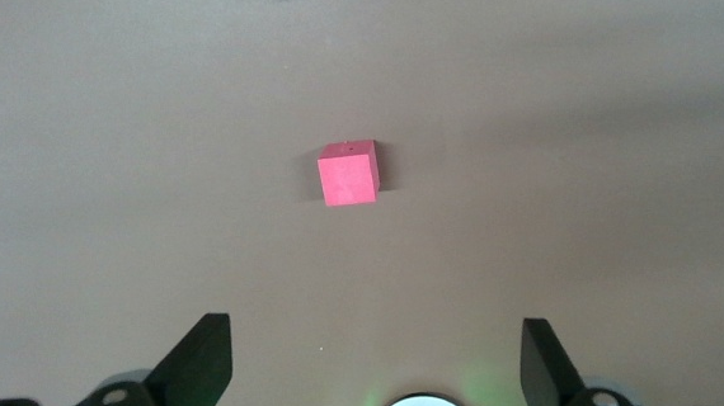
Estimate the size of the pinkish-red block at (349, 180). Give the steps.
Real size ≈ 7.6 cm
Edge pixels: (344, 142), (352, 203)
Size in pixels = √((352 - 344)² + (203 - 142)²) = 62 px
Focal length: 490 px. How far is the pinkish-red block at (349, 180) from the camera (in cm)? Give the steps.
Distance = focal length × real size / size in pixels = 490 × 7.6 / 62 = 60.1 cm
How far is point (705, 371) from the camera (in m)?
0.712
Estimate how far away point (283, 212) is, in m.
0.648
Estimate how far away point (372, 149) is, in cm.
59.7
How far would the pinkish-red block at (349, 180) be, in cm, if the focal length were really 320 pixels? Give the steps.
Distance = focal length × real size / size in pixels = 320 × 7.6 / 62 = 39.2 cm
